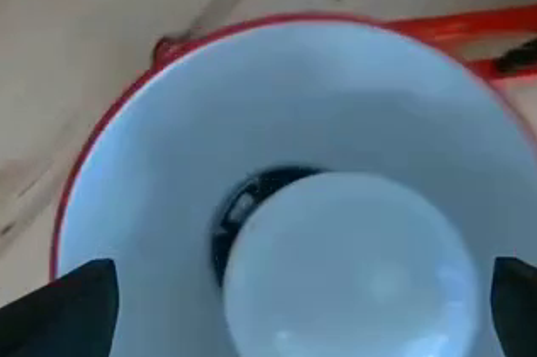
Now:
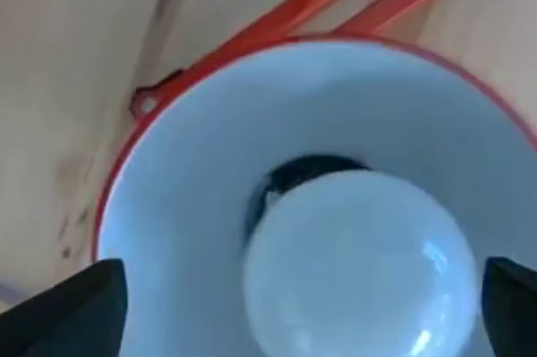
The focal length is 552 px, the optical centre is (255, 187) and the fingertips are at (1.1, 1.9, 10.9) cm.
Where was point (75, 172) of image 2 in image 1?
[13, 184]
